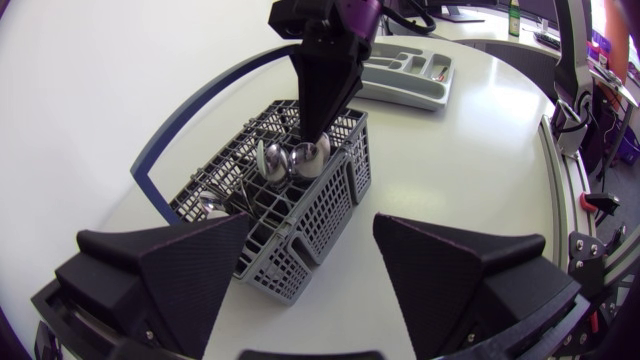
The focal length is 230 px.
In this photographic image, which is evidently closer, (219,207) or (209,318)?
(209,318)

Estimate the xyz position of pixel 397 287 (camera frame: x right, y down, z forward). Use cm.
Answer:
(3.9, 5.5, 8.5)

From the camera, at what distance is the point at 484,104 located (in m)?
0.38

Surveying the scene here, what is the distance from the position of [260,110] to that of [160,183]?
1.057ft

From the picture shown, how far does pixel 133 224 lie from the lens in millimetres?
392

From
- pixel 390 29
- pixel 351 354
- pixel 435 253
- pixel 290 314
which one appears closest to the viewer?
pixel 435 253

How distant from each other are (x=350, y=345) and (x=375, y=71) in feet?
1.73

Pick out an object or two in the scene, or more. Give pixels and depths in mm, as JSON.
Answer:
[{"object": "spoons", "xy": [310, 161], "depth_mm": 188}]

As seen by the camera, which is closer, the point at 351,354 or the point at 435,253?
the point at 435,253

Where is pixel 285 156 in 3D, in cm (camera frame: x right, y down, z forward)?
(-2.1, -0.6, 18.9)

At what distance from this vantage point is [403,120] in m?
0.41

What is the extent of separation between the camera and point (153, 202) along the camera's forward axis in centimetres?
14.0

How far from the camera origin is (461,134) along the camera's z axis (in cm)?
34.4

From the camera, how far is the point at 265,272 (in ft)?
0.56

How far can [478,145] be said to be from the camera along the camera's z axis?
1.037ft

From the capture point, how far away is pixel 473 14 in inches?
39.72

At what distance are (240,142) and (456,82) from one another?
527 millimetres

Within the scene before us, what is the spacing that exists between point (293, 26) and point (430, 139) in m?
0.29
